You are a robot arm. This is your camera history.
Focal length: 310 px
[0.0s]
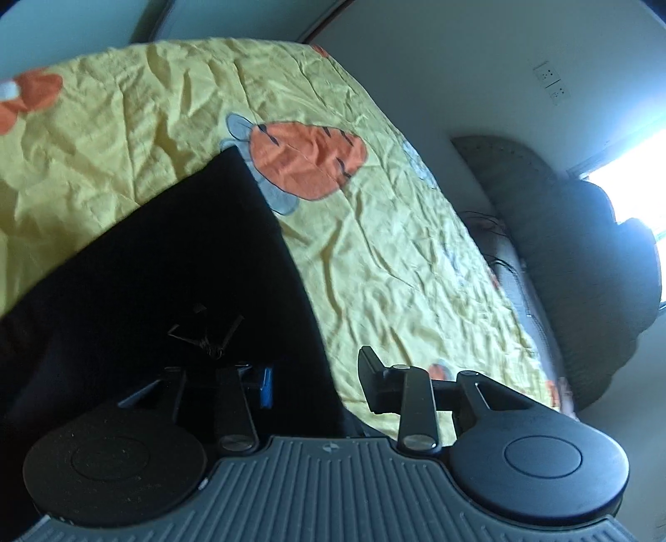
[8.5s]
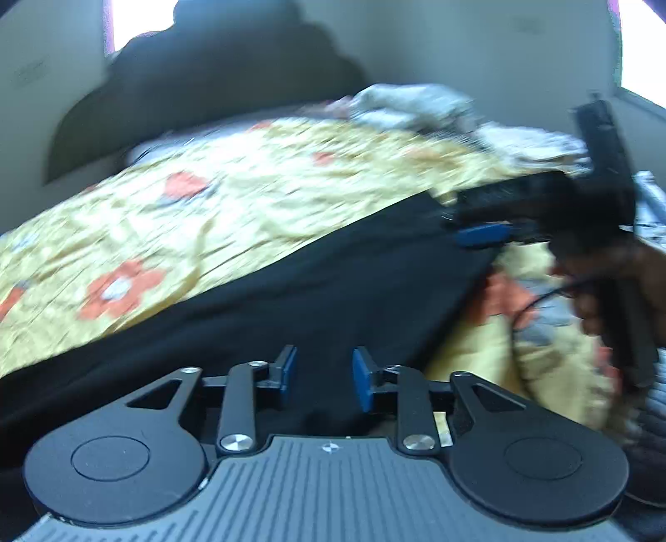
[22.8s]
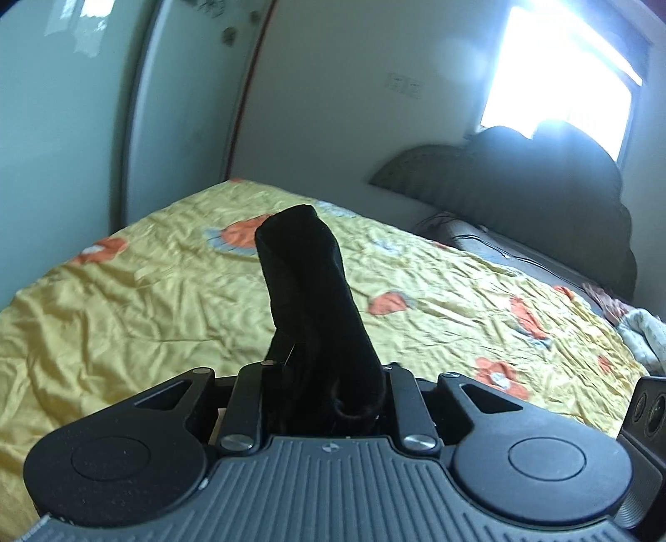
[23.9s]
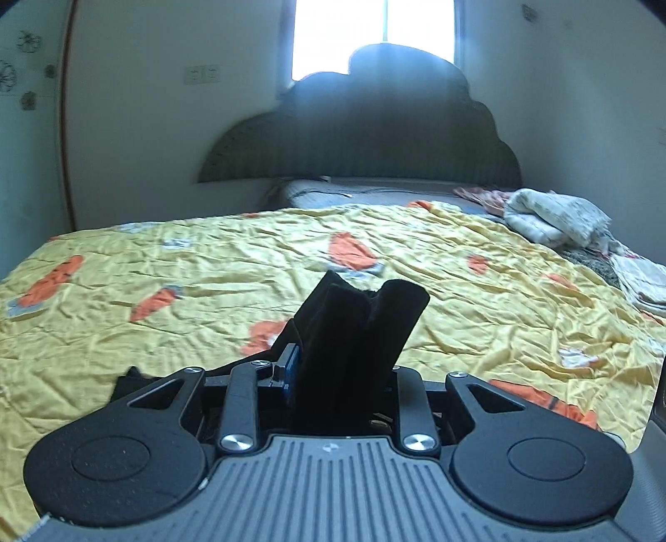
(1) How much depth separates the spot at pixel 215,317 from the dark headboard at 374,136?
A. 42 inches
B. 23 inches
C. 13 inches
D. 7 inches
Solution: A
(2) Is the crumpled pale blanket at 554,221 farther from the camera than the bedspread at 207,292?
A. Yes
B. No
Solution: A
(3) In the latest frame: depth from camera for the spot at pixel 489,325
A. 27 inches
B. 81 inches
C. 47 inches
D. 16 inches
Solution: D
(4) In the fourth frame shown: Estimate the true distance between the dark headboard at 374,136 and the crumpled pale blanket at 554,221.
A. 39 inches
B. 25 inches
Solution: A
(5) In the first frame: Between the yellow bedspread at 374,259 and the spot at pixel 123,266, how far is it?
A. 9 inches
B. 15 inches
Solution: A
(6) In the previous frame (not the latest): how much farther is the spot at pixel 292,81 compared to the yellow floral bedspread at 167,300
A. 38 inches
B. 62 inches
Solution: A
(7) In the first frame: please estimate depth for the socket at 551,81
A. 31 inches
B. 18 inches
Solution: A
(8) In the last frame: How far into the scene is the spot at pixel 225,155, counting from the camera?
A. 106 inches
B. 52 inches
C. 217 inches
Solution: B
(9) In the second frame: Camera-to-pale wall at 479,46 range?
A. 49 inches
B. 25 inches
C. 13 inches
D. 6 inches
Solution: A
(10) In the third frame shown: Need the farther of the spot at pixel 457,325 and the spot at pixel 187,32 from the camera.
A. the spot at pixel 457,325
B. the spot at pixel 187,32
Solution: B
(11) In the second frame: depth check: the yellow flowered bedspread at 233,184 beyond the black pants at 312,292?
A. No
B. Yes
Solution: B
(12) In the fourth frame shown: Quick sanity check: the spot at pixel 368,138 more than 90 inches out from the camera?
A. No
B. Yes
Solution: A
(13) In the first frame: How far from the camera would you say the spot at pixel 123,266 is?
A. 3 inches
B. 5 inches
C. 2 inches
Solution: B
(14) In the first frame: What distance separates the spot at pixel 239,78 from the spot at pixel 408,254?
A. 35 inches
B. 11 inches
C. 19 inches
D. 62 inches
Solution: B
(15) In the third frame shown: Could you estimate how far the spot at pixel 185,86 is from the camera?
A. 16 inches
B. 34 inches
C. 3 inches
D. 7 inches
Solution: B
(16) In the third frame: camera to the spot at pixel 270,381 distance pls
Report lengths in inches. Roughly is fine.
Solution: 4 inches
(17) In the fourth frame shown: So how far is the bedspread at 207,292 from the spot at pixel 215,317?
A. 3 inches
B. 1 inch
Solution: A
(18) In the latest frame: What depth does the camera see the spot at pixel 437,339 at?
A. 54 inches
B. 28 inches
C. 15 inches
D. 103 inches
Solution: C
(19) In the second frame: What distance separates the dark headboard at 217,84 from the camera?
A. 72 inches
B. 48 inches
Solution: B
